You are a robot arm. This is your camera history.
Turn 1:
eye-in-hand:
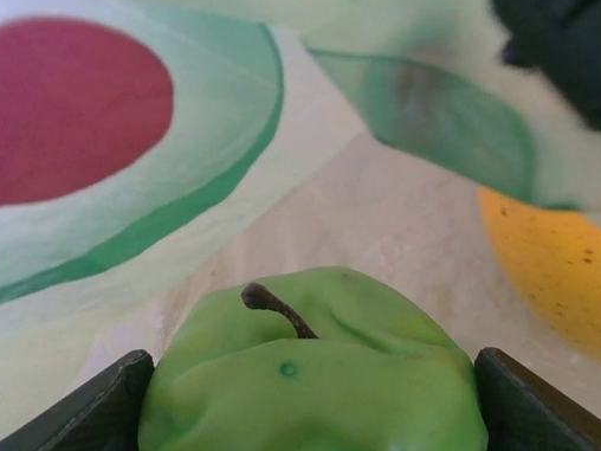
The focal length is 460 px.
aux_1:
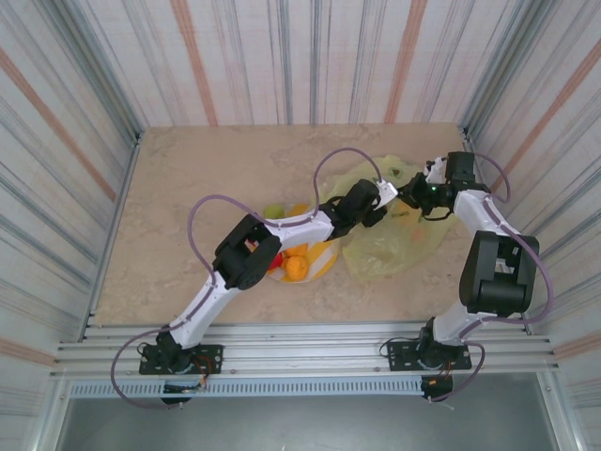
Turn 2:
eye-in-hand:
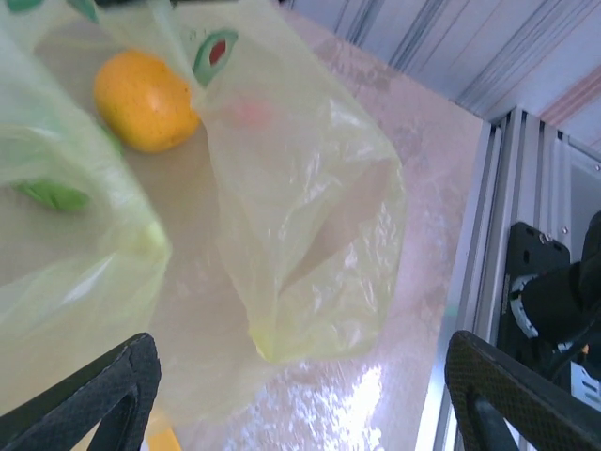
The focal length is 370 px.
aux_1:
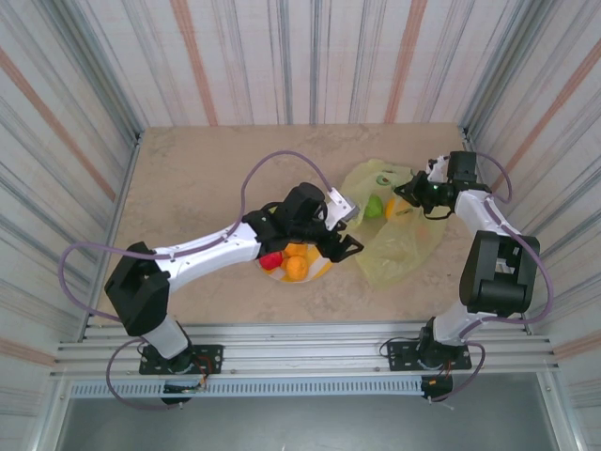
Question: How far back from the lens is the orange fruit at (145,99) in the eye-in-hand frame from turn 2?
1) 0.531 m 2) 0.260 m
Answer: 2) 0.260 m

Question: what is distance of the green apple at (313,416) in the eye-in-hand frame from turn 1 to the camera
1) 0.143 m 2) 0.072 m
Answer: 2) 0.072 m

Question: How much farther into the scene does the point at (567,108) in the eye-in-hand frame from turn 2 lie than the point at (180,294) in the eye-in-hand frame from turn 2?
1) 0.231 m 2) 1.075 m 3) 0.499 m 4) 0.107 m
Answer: 1) 0.231 m

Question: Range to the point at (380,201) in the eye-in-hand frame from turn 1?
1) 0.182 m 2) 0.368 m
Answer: 1) 0.182 m

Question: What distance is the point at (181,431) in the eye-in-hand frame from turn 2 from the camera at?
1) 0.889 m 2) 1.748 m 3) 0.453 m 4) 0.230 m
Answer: 4) 0.230 m

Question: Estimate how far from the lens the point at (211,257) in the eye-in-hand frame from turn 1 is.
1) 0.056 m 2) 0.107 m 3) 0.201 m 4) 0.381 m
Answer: 3) 0.201 m

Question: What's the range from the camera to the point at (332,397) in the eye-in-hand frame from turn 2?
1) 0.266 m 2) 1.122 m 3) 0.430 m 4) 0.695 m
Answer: 1) 0.266 m

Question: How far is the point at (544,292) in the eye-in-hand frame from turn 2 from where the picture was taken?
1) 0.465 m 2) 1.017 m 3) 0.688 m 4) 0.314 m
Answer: 4) 0.314 m

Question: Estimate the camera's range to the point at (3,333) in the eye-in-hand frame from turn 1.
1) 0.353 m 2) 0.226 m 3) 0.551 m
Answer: 2) 0.226 m

